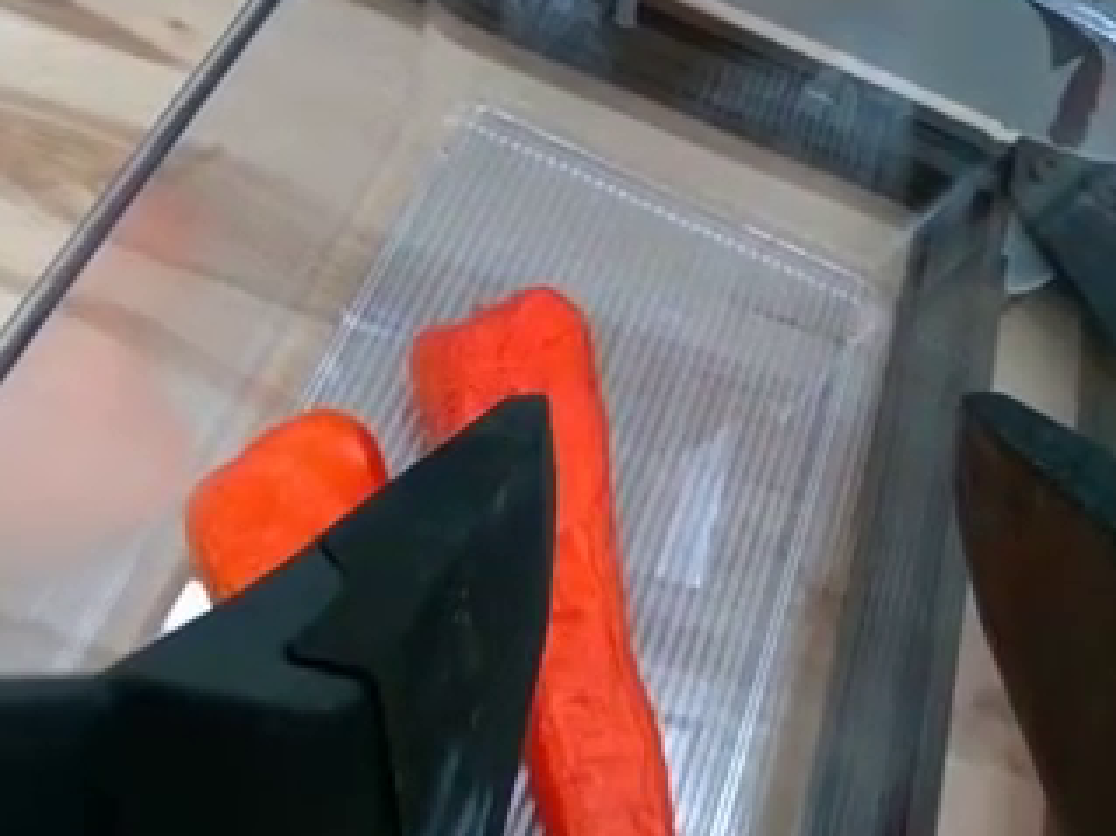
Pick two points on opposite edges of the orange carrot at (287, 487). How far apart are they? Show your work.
True size ≈ 3.6 cm
Opposite edges: (193, 562), (363, 428)
Apparent size = √((363 − 193)² + (562 − 428)²) = 216 px
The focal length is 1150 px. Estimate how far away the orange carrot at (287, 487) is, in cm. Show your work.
Depth = focal length × true size ÷ apparent size = 1150 × 3.6 ÷ 216 = 19.2 cm
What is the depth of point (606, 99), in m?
0.302
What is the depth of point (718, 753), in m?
0.234
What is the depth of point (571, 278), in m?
0.278
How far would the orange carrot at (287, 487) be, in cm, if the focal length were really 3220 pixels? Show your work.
Depth = focal length × true size ÷ apparent size = 3220 × 3.6 ÷ 216 = 53.7 cm
